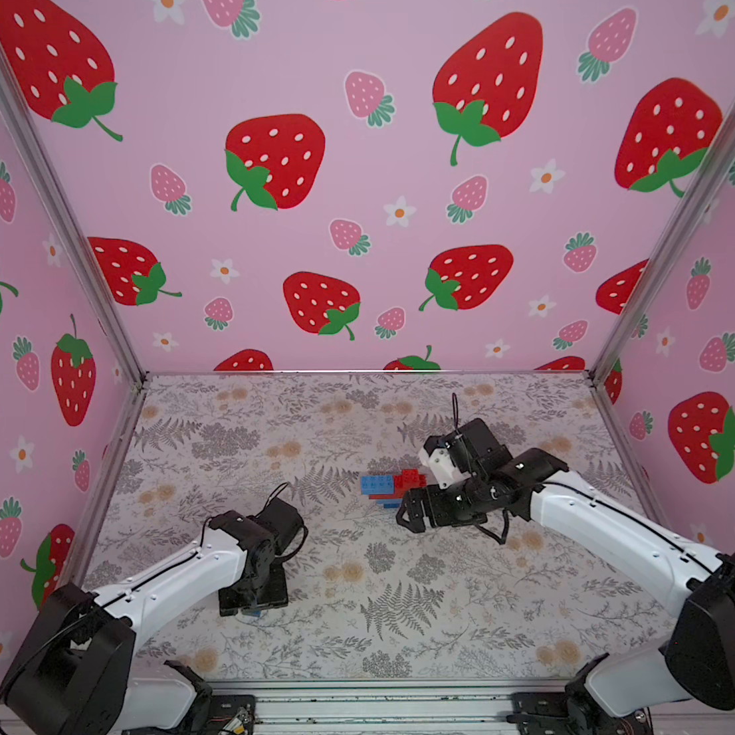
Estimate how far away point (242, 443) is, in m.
1.10
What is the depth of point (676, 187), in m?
0.91
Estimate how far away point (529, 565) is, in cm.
91.7
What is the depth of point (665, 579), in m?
0.46
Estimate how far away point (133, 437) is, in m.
1.11
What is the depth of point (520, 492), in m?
0.58
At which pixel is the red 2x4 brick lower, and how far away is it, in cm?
(411, 480), 92.4 cm
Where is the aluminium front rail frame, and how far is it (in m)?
(527, 734), 0.739 m
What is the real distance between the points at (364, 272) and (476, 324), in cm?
30.9
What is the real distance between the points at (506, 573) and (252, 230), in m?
0.82
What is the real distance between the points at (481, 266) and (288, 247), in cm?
41.8
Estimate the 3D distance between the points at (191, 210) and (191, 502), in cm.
58.3
